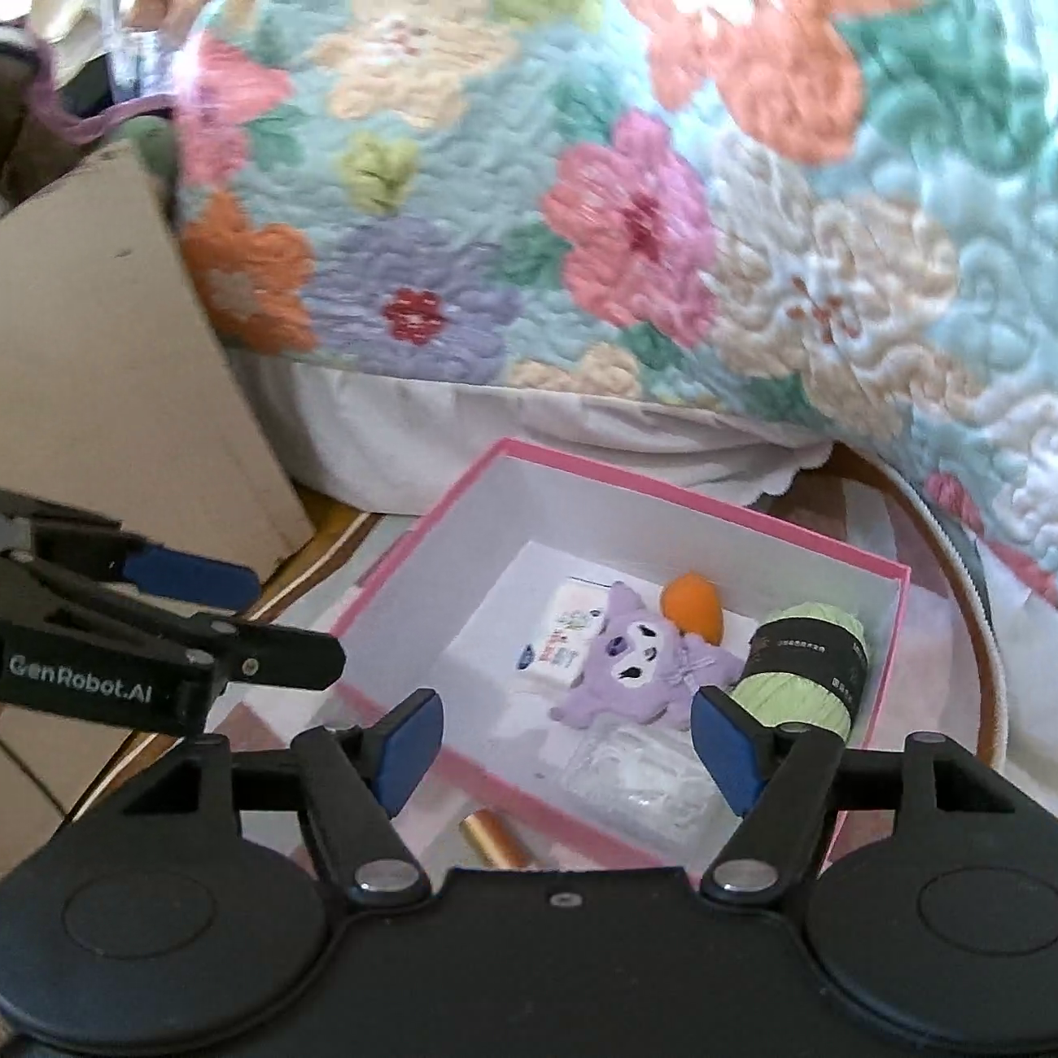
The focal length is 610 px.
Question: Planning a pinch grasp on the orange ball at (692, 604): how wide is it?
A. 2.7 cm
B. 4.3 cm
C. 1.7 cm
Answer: B.

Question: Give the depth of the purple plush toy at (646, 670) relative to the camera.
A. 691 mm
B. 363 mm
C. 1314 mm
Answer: B.

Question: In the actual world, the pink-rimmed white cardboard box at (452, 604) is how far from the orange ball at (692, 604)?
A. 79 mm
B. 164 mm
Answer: B.

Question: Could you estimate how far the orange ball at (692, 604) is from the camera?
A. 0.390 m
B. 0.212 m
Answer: A.

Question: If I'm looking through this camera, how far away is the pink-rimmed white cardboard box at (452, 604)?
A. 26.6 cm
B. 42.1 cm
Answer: B.

